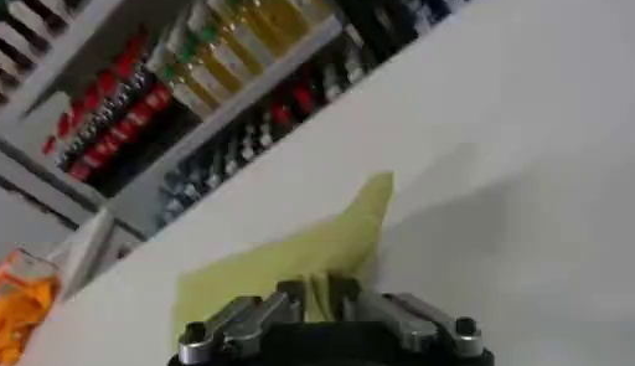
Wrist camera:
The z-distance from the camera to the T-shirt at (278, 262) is 35.3 cm.
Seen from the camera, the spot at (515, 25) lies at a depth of 36.3 cm.
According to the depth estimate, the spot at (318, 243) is 33.3 cm from the camera.
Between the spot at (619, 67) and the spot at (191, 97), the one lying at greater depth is the spot at (191, 97).
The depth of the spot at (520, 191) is 25.5 cm.
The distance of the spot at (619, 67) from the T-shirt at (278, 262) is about 28.0 cm.
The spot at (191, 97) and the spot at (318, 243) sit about 81.8 cm from each other.
